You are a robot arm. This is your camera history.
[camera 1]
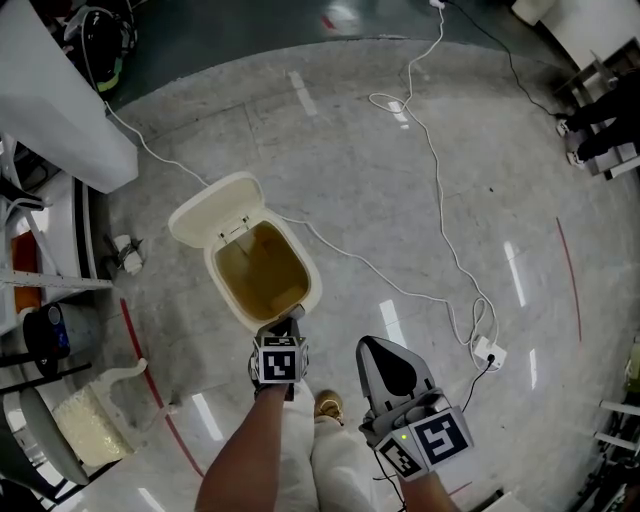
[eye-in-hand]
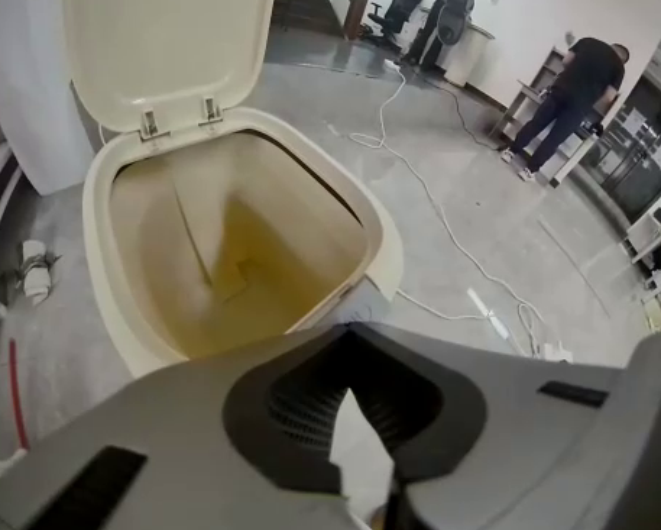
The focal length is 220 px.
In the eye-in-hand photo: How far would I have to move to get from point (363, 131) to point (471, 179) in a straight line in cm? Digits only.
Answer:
67
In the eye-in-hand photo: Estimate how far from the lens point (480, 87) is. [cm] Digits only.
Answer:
169
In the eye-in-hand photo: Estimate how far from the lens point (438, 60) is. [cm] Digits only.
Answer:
183
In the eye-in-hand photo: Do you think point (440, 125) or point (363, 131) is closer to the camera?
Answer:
point (363, 131)
